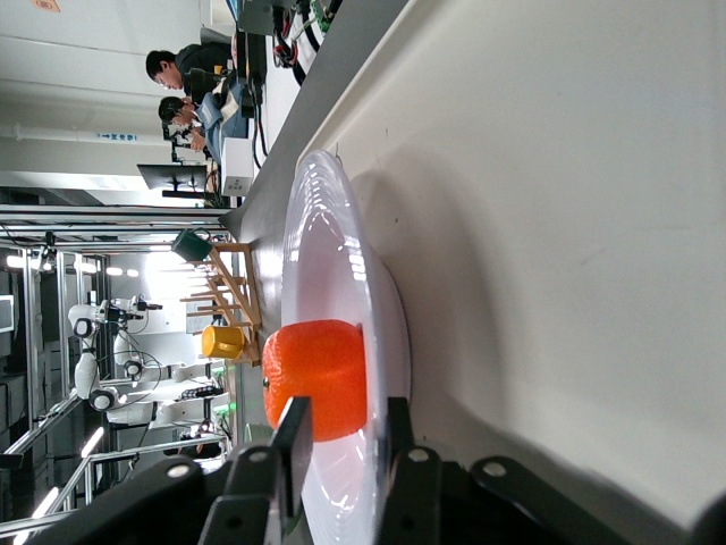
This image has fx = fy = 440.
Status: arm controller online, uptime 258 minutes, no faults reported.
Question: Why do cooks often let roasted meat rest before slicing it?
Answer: Resting helps the meat hold on to its juices, so less runs out when it is cut.

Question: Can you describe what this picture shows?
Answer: In a sideways view of a lab, a black gripper reaches toward an orange fruit on a white dish on a table, with a mug rack, white robot arms and two people in the background.

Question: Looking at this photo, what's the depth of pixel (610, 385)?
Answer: about 4.0 inches

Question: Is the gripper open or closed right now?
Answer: The gripper is open, with its two black fingers apart.

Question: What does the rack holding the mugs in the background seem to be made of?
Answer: Light-coloured wood

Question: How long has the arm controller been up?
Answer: The arm controller has been up for 258 minutes.

